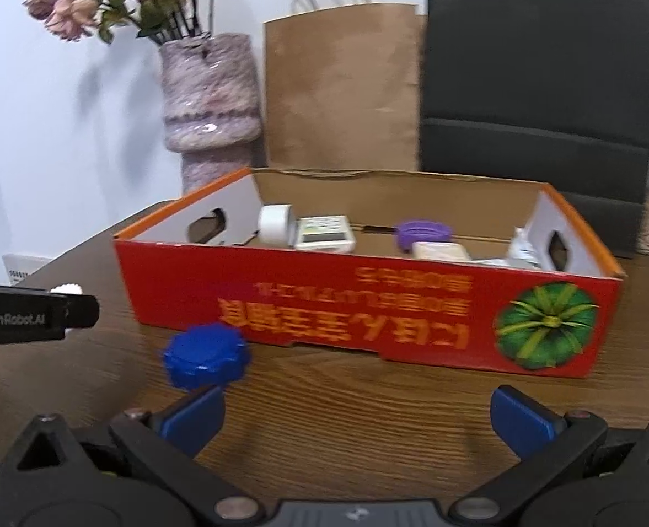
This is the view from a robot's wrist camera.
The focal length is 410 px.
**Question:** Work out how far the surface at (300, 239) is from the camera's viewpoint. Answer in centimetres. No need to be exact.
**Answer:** roughly 35 centimetres

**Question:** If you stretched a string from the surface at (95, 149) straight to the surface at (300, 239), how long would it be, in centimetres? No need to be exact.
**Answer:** roughly 61 centimetres

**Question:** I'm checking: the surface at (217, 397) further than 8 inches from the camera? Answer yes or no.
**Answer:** no

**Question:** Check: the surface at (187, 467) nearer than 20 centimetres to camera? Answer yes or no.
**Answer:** yes

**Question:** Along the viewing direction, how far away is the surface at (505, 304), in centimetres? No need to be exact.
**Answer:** roughly 20 centimetres

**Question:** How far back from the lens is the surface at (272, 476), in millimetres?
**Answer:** roughly 171 millimetres

